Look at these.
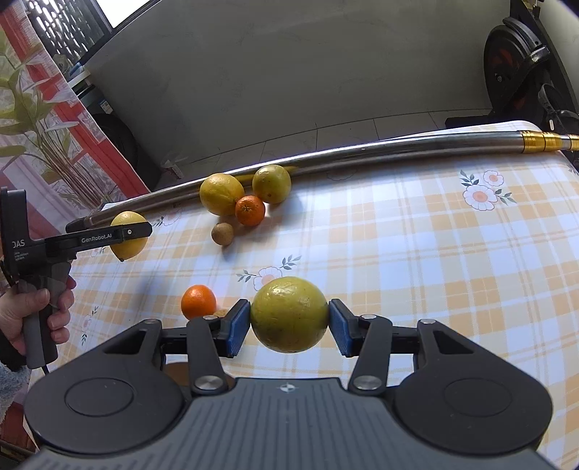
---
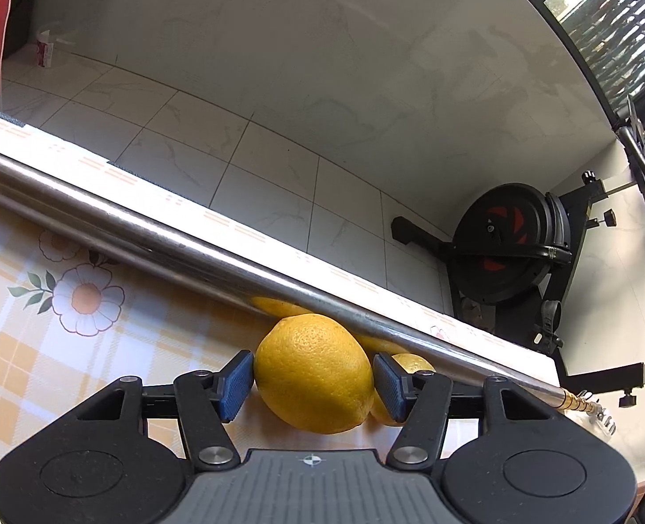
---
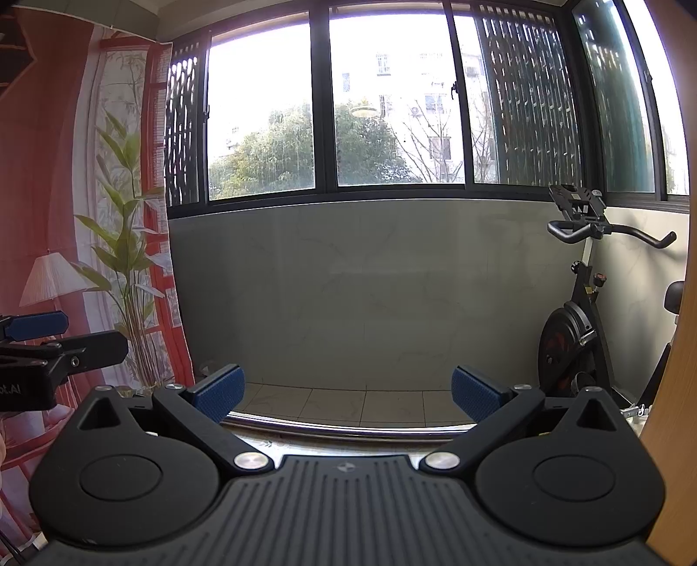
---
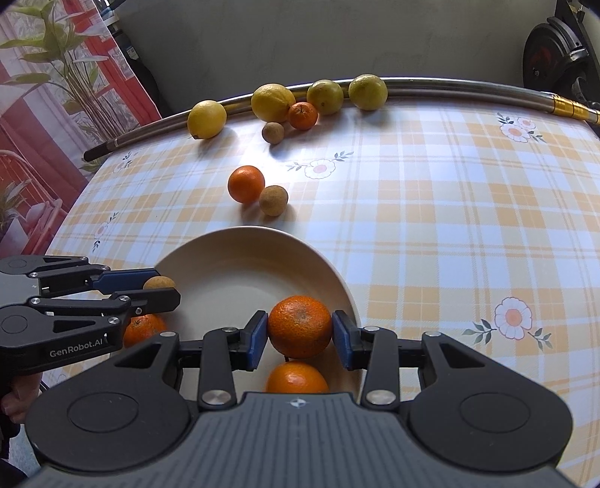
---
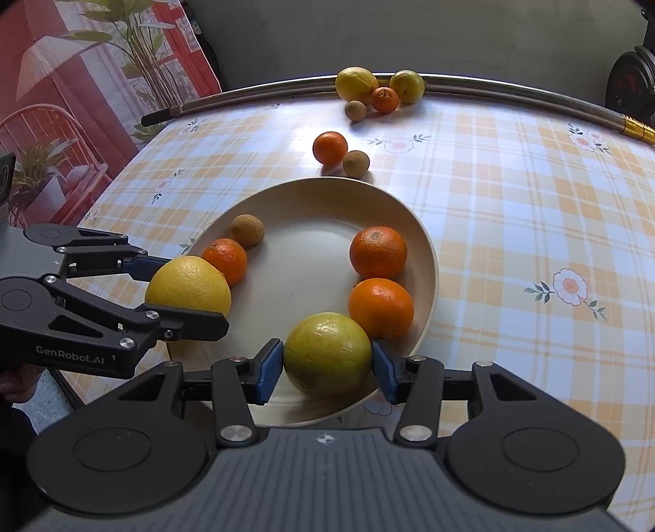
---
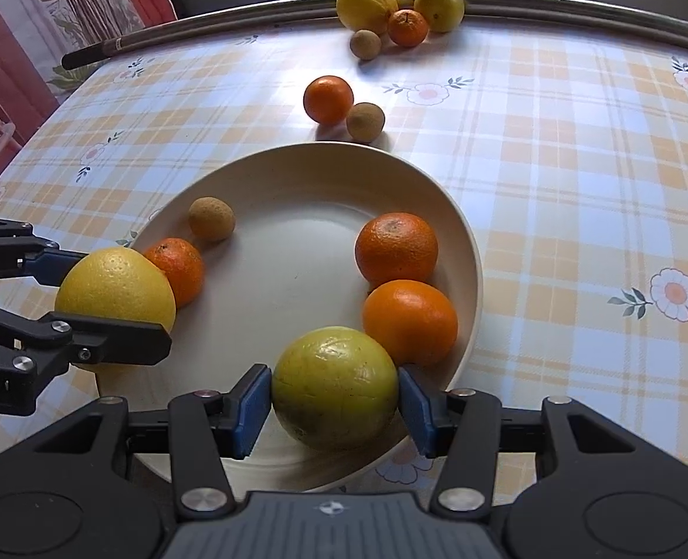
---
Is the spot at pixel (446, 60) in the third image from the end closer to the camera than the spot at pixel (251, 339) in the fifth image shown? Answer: no
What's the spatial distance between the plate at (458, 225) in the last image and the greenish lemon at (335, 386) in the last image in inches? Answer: 4.1 inches
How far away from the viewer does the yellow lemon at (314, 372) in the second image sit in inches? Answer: 5.3 inches
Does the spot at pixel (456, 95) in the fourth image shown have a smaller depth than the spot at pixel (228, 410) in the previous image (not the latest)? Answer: no
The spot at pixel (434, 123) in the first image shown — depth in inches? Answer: 41.4 inches
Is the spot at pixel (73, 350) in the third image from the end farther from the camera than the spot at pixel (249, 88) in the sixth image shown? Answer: no
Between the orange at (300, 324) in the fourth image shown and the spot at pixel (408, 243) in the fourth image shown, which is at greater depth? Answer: the spot at pixel (408, 243) in the fourth image shown
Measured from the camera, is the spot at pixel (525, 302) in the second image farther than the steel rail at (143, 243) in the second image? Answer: yes
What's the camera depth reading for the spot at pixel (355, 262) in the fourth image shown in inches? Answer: 8.0 inches
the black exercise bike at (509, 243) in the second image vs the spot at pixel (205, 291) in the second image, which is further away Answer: the black exercise bike at (509, 243) in the second image
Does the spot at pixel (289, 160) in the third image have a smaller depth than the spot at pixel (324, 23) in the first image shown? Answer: no
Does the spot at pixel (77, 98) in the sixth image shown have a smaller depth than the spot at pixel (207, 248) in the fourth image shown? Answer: no
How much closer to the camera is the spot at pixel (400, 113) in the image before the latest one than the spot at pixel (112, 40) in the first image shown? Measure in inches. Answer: 22.8 inches
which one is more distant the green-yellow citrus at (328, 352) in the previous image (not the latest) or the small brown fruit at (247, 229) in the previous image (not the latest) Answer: the small brown fruit
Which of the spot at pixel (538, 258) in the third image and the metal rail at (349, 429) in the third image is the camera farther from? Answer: the spot at pixel (538, 258) in the third image
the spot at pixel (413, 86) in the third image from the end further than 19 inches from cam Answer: no
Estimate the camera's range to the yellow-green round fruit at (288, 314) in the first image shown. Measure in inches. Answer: 5.0 inches
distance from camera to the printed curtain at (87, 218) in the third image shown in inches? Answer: 28.2 inches
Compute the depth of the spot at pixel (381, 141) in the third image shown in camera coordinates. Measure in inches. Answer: 60.6 inches
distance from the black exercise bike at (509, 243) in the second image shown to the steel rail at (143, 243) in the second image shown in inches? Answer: 43.6 inches
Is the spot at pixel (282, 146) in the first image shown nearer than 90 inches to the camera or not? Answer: yes
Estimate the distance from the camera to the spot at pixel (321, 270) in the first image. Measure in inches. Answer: 9.8 inches
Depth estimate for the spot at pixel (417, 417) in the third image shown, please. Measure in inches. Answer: 56.1 inches
